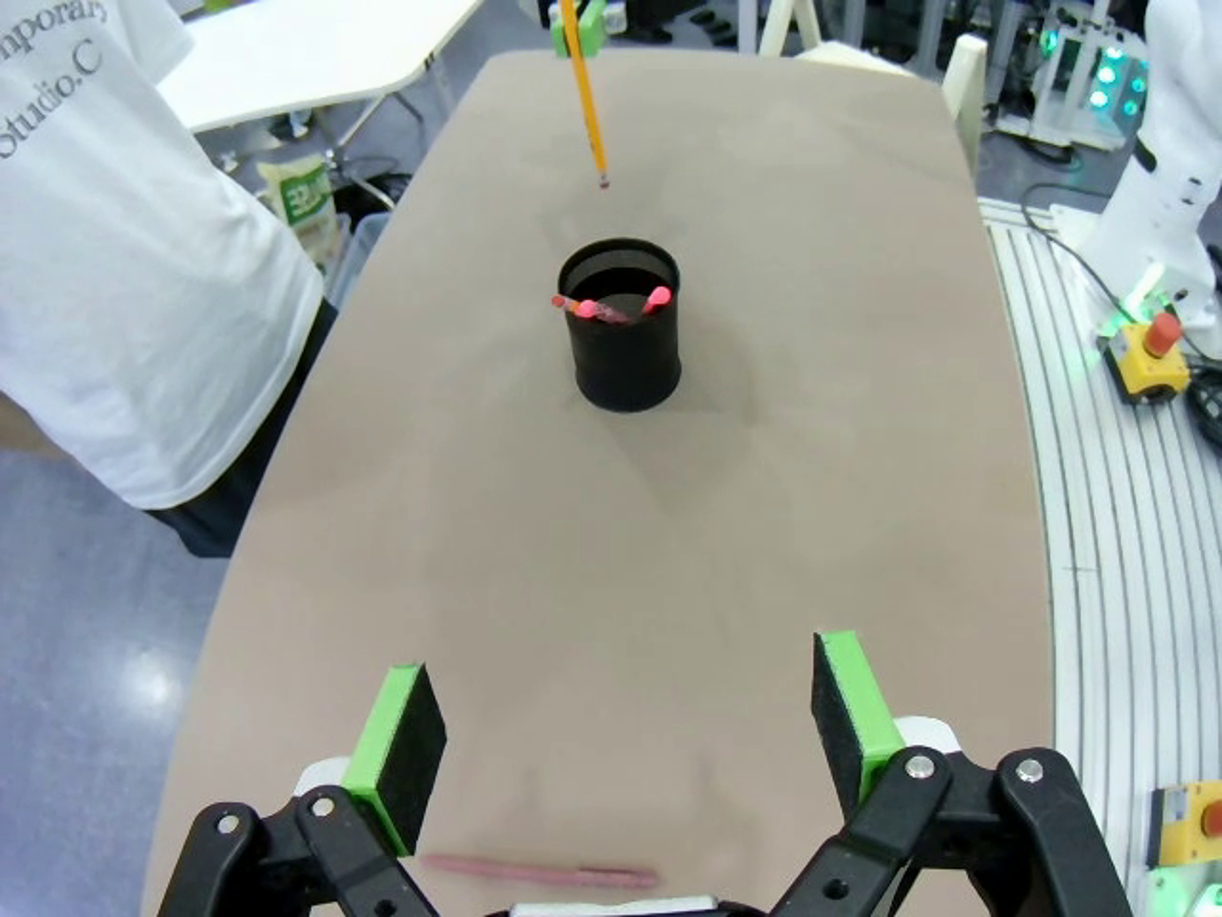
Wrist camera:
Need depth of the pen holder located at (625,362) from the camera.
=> The depth is 467 millimeters.
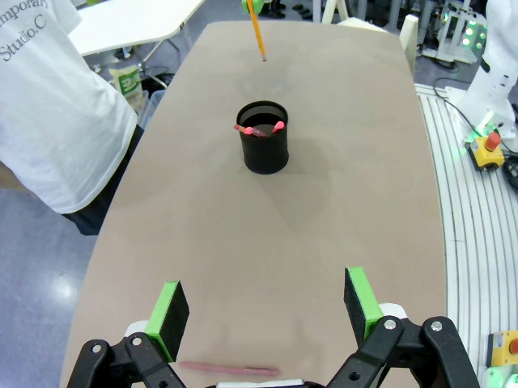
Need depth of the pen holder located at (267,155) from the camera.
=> The depth is 474 millimeters.
